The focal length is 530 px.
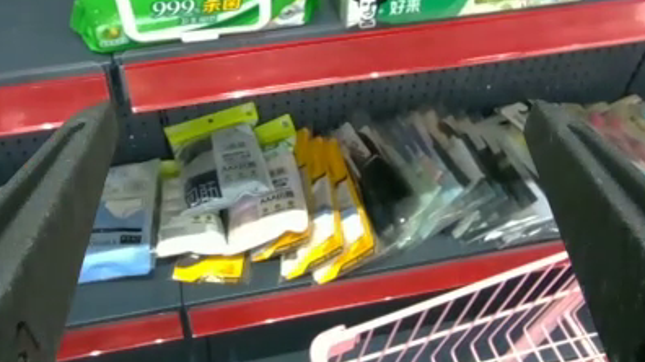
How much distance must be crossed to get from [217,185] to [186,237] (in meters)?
0.083

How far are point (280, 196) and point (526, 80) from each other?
507 millimetres

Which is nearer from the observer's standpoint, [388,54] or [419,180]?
[388,54]

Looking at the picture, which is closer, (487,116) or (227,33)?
(227,33)

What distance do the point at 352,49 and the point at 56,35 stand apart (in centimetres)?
24.8

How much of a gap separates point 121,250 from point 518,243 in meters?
0.543

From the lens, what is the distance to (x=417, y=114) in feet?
2.929

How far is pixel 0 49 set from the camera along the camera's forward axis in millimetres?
408

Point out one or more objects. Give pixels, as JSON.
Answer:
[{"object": "pink cart", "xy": [491, 353]}]

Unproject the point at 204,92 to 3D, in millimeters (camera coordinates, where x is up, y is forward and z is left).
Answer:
(70, 417, 95)

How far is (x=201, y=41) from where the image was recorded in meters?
0.405

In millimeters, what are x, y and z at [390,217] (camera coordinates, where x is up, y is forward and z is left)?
(-51, 768, -91)

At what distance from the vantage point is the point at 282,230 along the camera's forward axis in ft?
2.372

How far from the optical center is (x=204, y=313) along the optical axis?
2.341ft

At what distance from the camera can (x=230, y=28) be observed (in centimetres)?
40.4

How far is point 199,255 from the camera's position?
74.2 centimetres

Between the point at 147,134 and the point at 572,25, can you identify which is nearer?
the point at 572,25

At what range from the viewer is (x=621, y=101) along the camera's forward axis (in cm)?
100.8
